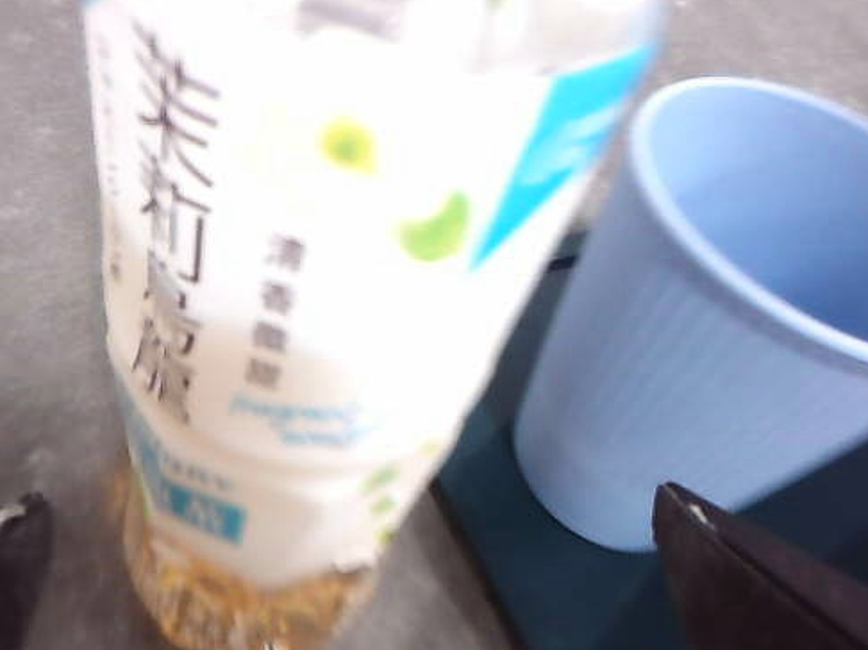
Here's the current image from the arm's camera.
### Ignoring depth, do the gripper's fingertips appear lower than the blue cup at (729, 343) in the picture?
yes

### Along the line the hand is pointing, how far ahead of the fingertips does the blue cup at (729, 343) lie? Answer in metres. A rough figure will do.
0.04 m

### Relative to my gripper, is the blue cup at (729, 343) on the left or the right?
right

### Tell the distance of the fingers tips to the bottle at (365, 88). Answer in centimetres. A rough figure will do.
7 cm

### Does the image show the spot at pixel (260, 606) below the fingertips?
yes

